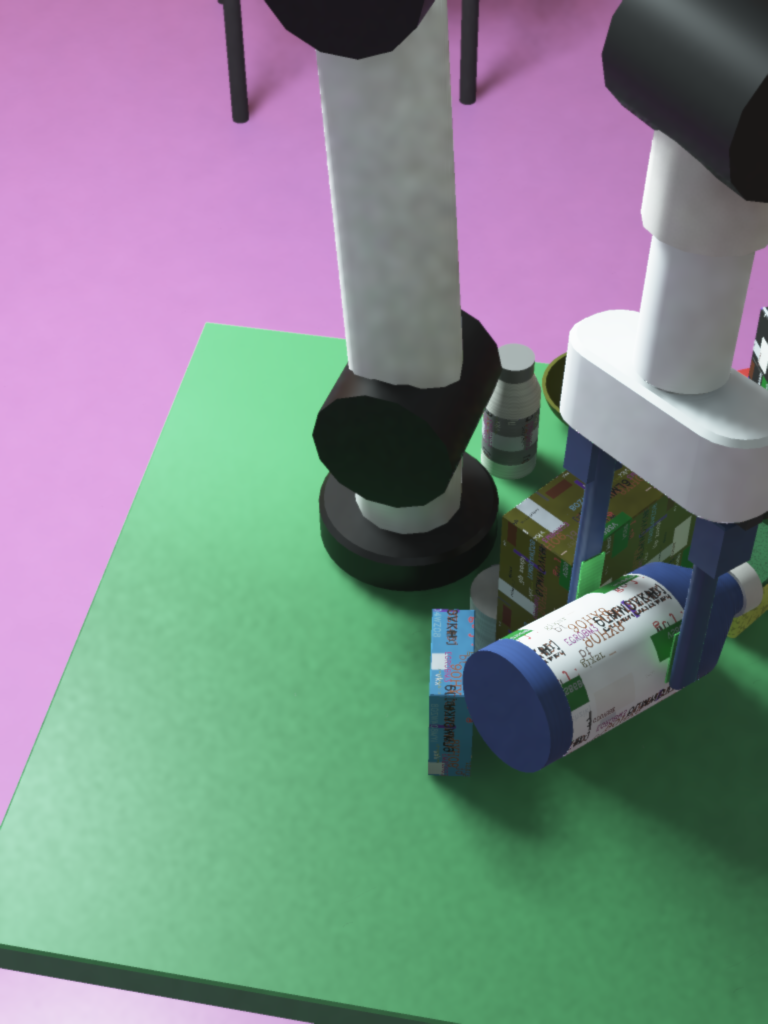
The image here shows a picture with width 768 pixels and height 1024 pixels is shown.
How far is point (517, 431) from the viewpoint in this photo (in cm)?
131.5

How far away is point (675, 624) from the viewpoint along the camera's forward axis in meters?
0.90

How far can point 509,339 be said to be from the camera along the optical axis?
253.1 centimetres

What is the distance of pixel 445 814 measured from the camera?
44.88 inches

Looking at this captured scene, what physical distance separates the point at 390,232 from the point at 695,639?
0.34m

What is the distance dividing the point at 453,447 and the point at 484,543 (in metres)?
0.12

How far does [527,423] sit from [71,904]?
482mm

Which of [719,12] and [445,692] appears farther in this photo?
[445,692]

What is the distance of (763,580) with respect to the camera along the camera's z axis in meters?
1.22

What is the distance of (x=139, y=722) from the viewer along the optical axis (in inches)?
46.99

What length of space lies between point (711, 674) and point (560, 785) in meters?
0.14

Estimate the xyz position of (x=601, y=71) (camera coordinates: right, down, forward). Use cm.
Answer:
(37.1, -75.1, 301.4)

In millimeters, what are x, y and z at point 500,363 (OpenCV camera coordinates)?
(82, -104, 1242)

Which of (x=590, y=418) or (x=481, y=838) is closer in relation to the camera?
(x=590, y=418)

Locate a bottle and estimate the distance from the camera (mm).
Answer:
(512,416), 1303 mm

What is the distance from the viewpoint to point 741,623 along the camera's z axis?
1231mm

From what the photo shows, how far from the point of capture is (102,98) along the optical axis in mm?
2970

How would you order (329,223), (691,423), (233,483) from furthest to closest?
(329,223)
(233,483)
(691,423)
